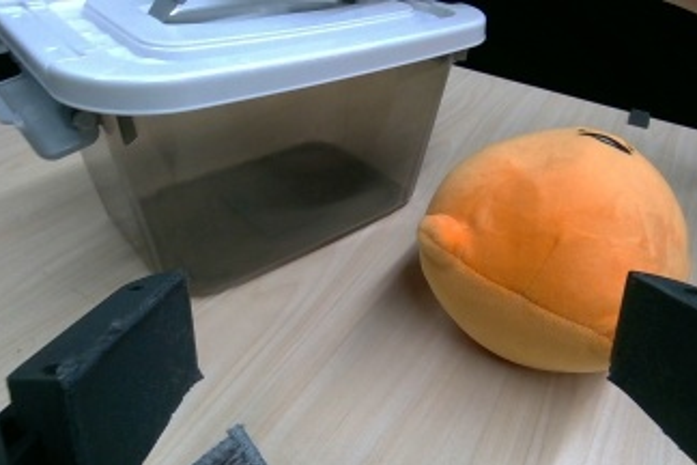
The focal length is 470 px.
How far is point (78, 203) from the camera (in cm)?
32.7
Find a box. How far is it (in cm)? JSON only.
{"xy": [248, 108], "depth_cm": 21.2}
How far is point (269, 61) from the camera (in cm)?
19.6
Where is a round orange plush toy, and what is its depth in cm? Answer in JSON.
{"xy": [553, 216], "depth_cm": 19.4}
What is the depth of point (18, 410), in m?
0.06
